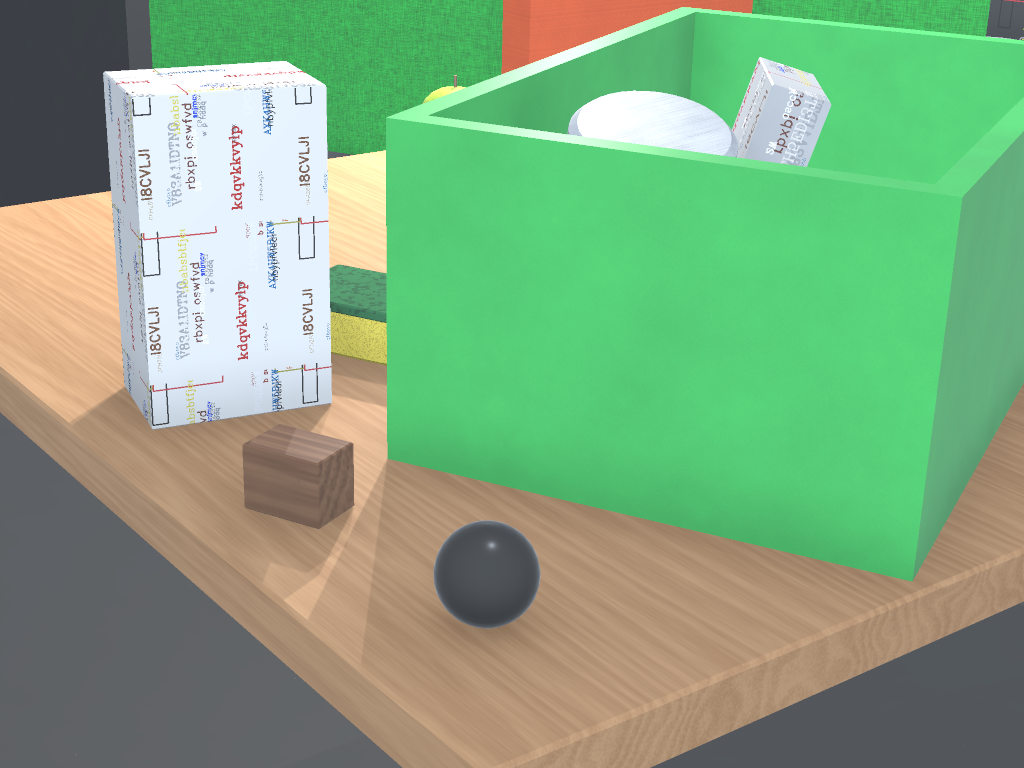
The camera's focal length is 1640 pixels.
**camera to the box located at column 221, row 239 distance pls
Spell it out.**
eighty-one centimetres

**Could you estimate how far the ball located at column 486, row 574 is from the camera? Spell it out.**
sixty-four centimetres

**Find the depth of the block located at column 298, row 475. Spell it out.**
seventy-three centimetres

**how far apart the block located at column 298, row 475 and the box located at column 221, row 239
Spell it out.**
fifteen centimetres

